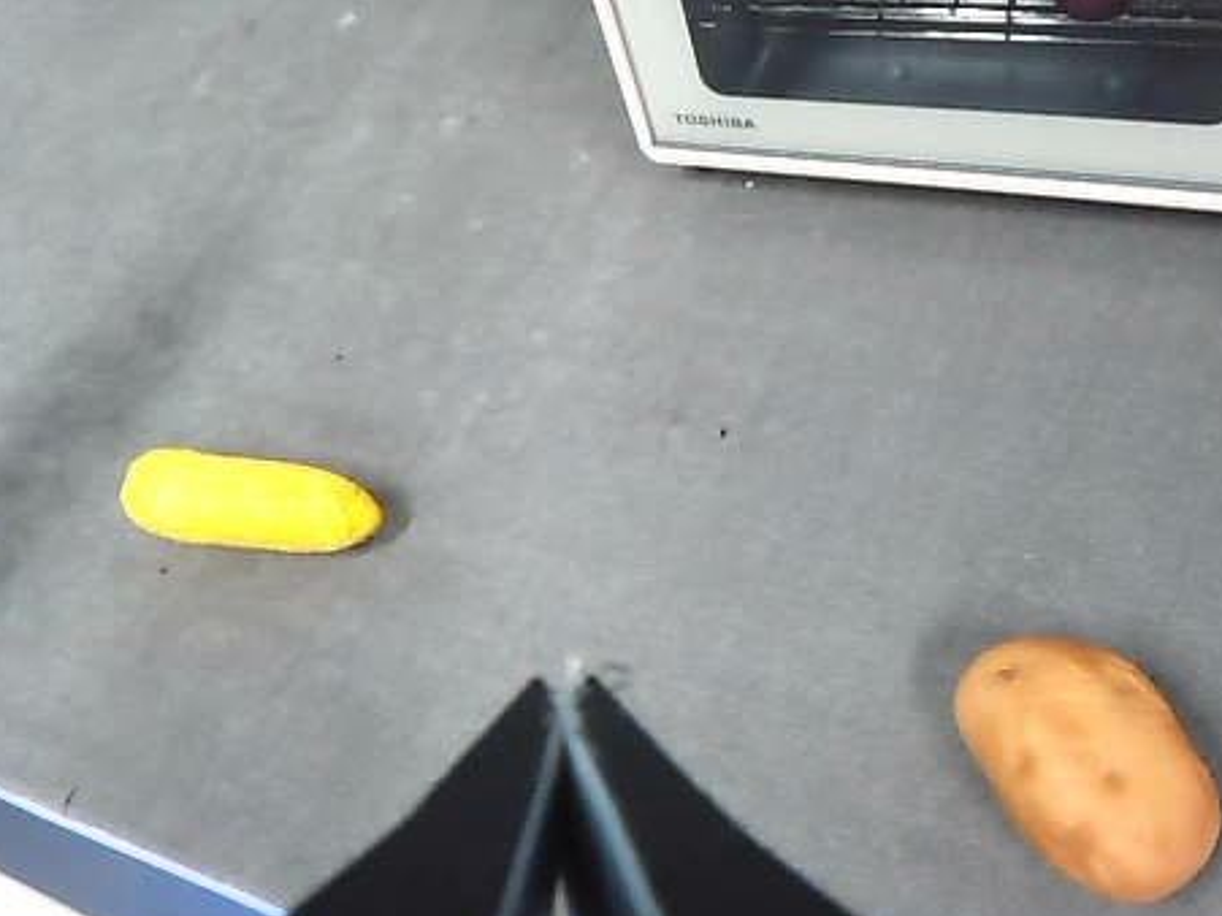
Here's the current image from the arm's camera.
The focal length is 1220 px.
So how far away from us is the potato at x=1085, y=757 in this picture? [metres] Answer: 0.378
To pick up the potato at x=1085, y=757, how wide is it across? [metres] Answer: 0.060
